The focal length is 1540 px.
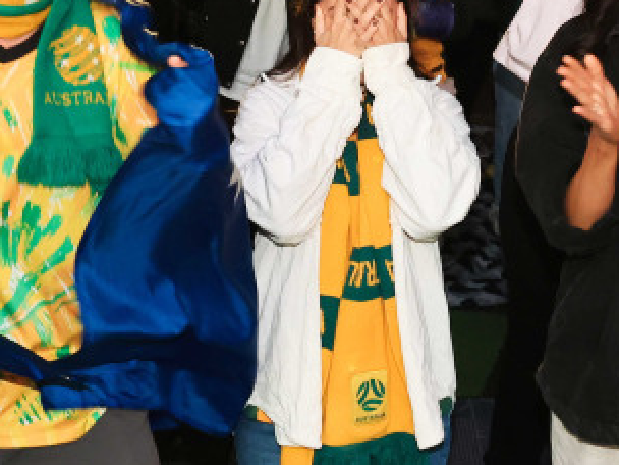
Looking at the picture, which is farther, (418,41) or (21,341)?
(418,41)

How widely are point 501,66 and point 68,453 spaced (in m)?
2.26

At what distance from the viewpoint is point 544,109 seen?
3377 millimetres

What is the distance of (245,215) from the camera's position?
3240 mm

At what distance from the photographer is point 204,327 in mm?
3185

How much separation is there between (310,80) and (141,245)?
56 centimetres

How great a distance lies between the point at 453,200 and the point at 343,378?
1.50ft

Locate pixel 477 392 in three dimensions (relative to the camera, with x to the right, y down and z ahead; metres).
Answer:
(0.62, 0.59, 5.83)

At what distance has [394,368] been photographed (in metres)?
3.46

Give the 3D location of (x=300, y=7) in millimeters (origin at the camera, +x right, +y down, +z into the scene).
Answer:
(-21, -520, 3573)

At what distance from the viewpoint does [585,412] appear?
3374 mm

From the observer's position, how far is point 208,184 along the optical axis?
315cm

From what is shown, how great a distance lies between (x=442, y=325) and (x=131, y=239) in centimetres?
79

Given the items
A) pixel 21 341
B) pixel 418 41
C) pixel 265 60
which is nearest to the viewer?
pixel 21 341

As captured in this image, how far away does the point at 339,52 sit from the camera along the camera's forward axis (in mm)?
3382

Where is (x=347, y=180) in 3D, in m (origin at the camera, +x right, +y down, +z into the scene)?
(0.08, -0.11, 3.42)

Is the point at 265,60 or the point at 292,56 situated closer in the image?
the point at 292,56

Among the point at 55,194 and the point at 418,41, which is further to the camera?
the point at 418,41

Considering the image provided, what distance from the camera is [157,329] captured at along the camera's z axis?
3136 mm

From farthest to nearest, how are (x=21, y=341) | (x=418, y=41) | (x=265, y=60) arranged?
1. (x=265, y=60)
2. (x=418, y=41)
3. (x=21, y=341)

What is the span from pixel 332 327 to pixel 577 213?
1.89 feet

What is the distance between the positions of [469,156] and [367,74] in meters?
0.29

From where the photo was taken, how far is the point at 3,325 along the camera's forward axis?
3050 millimetres
